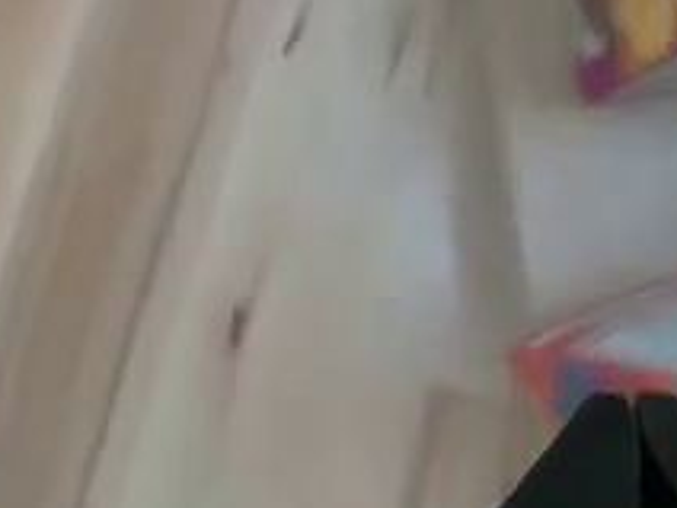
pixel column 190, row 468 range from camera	264 mm
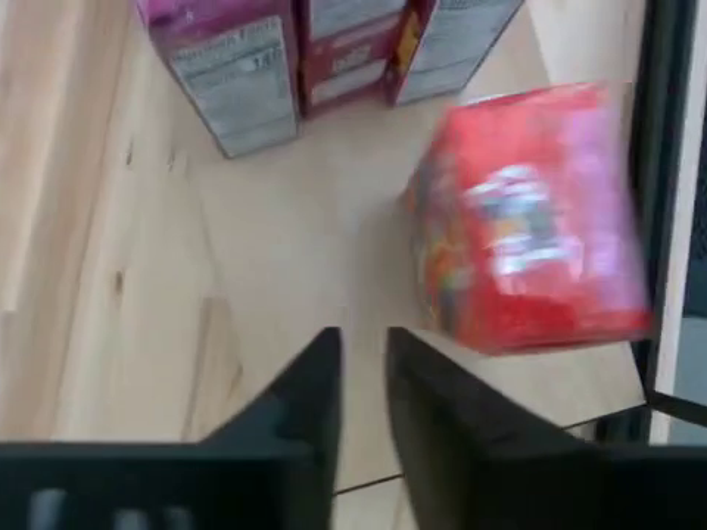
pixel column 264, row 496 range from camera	33 mm
